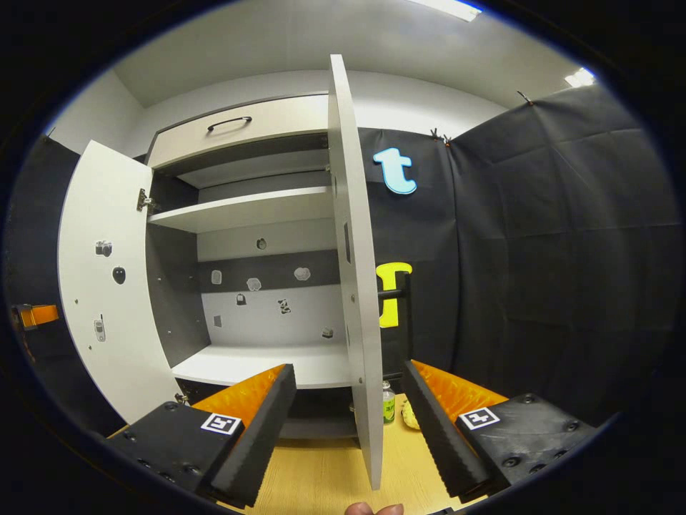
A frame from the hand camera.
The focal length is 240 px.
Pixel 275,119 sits 41.1 centimeters from the camera.
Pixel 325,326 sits 69.9 centimeters from the camera.
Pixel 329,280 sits 70.4 centimeters from the camera.
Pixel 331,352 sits 61.0 centimeters from the camera.
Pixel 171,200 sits 47.6 centimeters from the camera.
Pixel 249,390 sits 9.9 centimeters from the camera.
